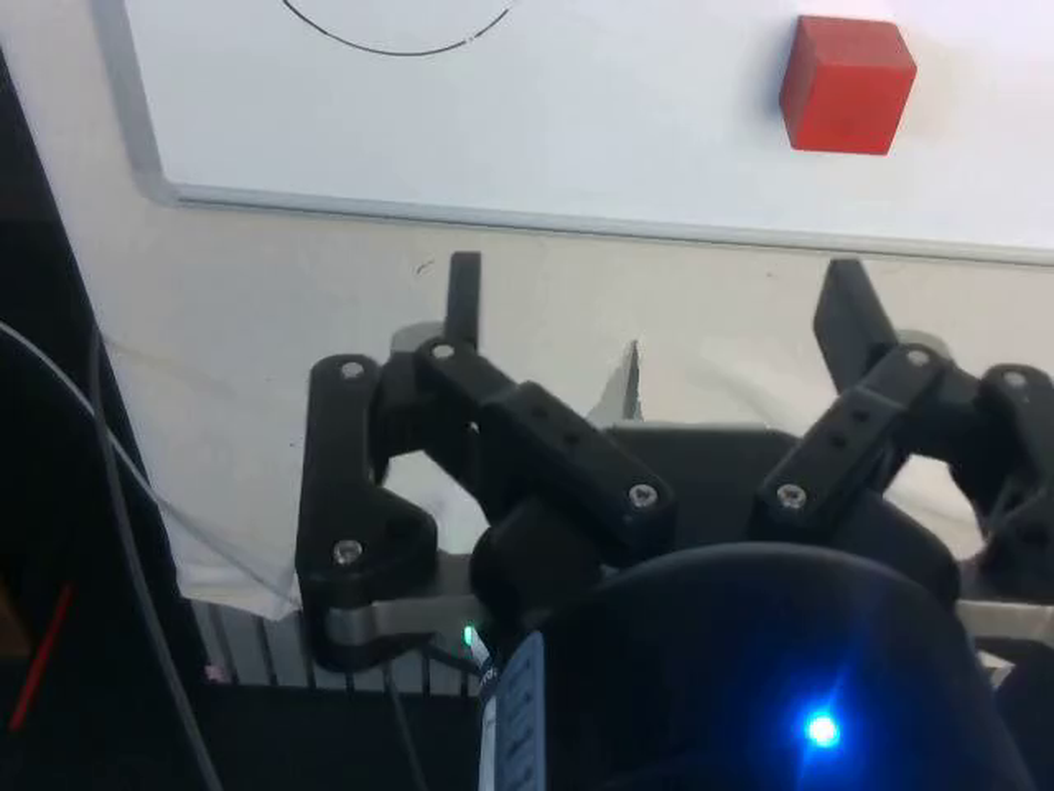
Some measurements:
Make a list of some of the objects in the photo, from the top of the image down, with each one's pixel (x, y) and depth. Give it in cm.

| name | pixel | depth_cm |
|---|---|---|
| red cube | [847, 84] | 49.0 |
| whiteboard | [629, 117] | 56.1 |

